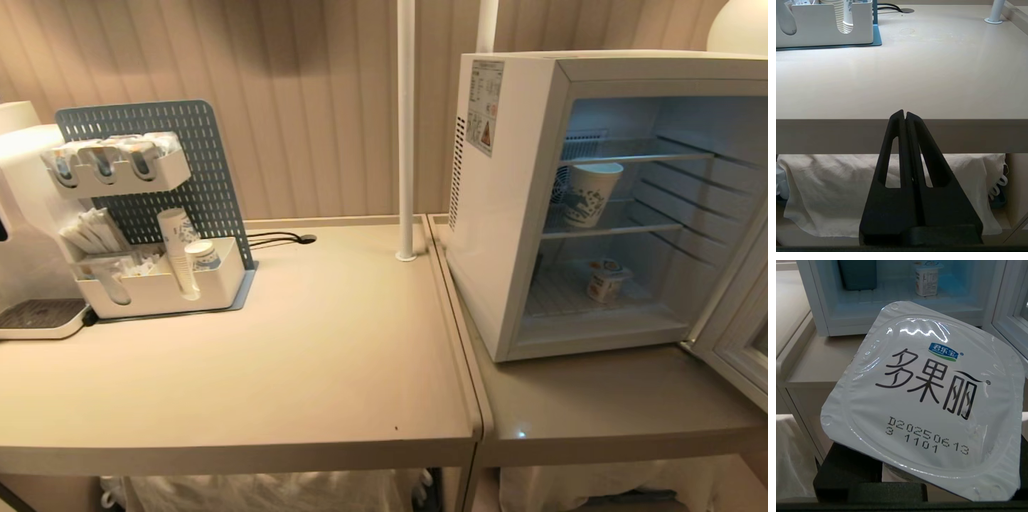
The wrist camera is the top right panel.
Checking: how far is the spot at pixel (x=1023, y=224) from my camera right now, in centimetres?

74.5 centimetres.

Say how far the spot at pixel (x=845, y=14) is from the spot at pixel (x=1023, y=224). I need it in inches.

31.9 inches.

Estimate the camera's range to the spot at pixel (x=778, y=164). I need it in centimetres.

67.9 centimetres.

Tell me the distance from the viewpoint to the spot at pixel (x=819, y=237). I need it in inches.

29.2 inches.

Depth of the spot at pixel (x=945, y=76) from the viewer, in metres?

0.498 metres.

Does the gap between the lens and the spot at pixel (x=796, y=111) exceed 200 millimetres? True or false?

True.

